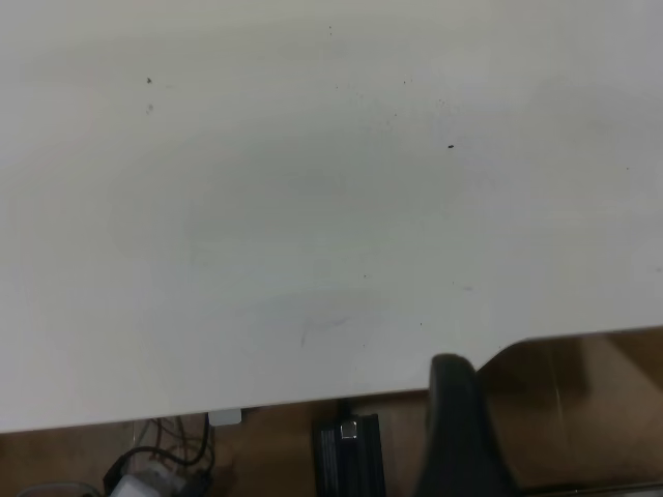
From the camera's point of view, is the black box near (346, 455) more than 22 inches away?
yes

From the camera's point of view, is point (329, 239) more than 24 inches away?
no

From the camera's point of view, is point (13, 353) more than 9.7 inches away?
yes

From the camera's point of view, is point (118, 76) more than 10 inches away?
yes

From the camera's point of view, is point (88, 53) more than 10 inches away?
yes

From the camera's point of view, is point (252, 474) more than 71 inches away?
no

